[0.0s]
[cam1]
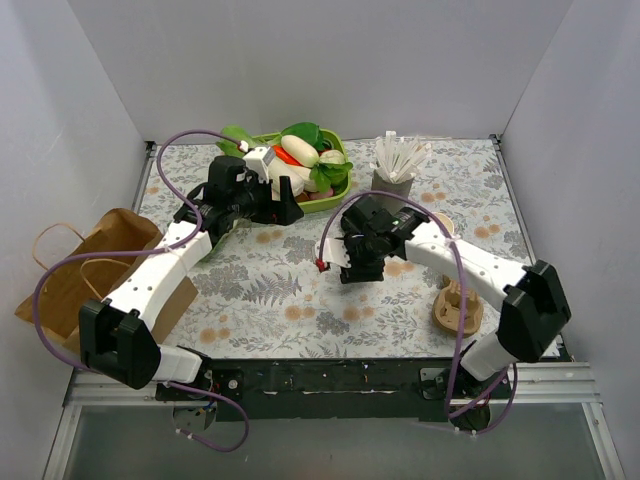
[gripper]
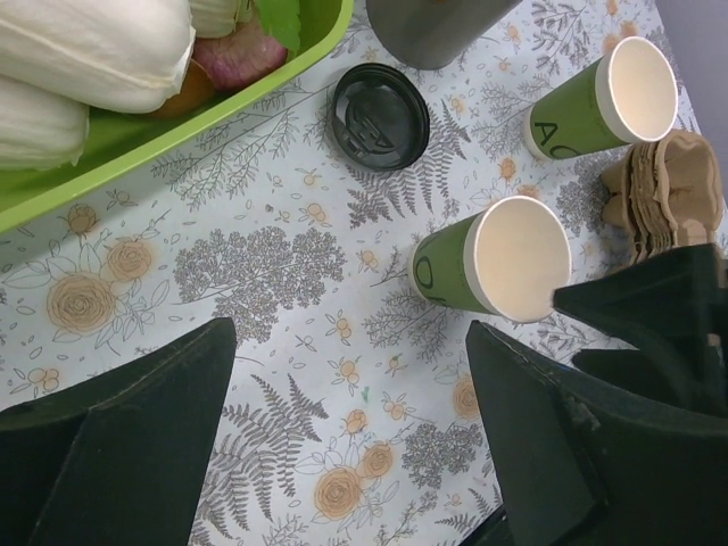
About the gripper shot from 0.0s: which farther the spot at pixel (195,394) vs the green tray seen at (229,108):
The green tray seen at (229,108)
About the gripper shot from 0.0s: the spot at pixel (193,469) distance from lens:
11.5 cm
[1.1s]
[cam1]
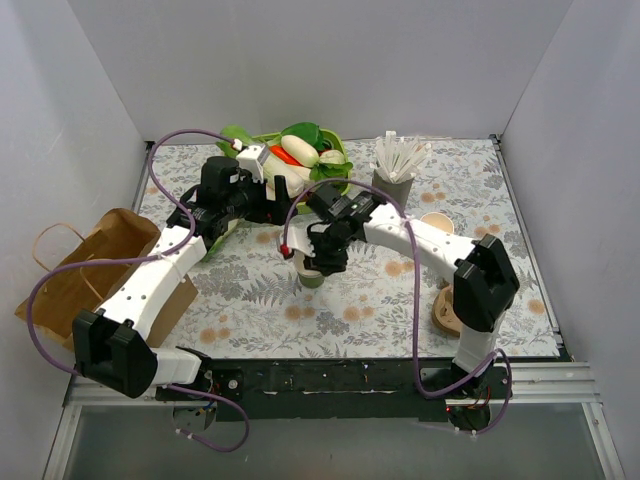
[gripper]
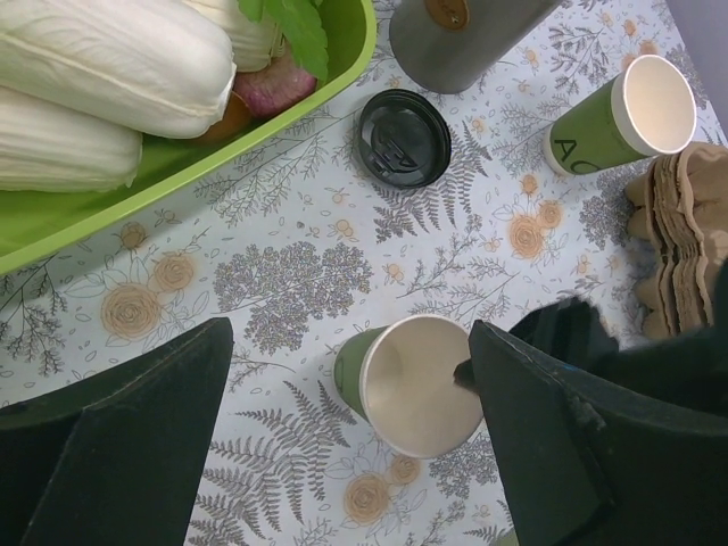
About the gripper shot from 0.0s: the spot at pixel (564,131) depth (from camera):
41.0 cm
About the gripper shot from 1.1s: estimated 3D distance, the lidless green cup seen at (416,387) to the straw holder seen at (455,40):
28.1 cm
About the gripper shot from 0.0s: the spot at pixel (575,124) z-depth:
39.6 cm
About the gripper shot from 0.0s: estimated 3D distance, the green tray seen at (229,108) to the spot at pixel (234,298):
13.7 cm
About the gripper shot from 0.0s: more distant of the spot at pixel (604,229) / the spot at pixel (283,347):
The spot at pixel (604,229)
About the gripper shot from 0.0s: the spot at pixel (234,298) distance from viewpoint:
33.3 cm
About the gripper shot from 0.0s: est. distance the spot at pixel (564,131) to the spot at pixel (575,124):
1.4 cm
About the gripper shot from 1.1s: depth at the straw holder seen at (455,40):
36.0 cm
